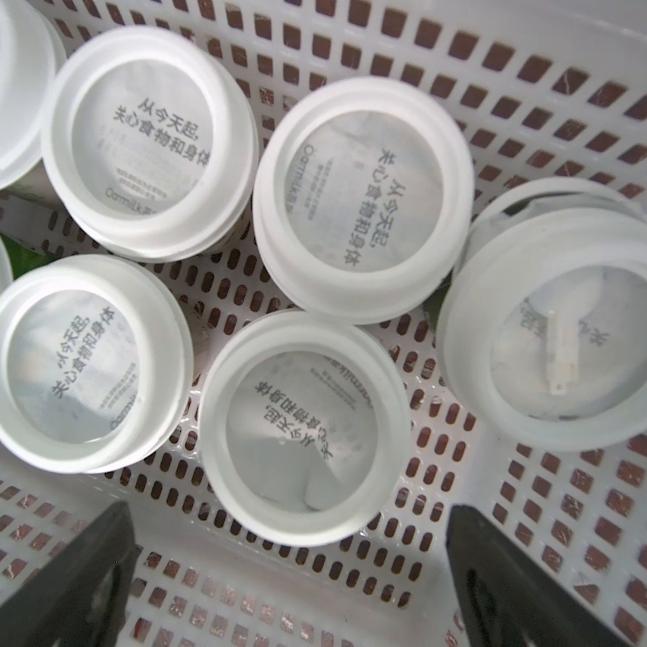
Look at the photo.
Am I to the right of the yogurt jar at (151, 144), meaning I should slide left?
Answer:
Yes
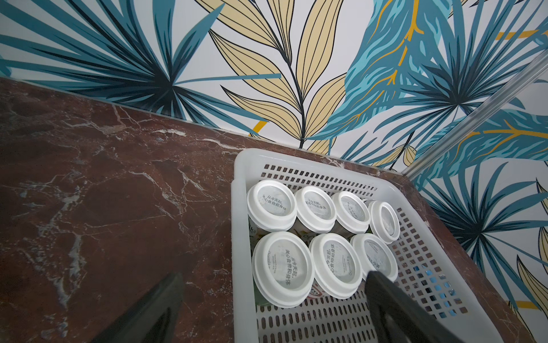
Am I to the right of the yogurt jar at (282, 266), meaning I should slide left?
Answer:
No
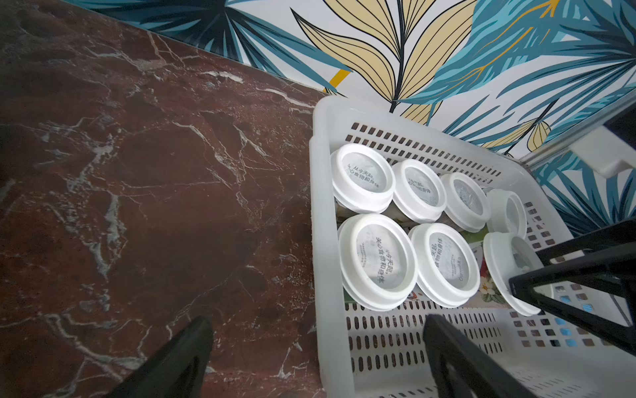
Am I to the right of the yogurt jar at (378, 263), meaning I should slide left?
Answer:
No
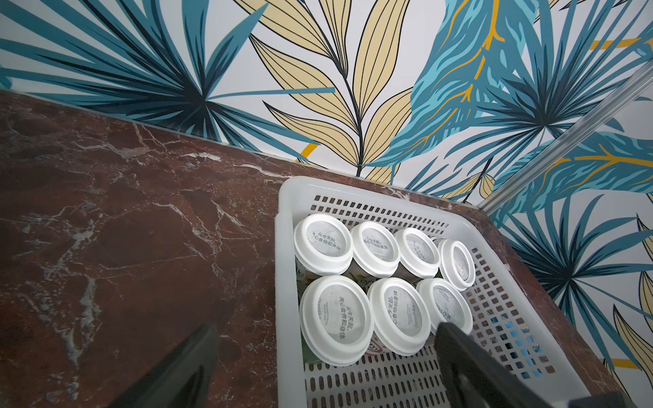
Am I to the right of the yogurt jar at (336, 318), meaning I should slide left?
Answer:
No
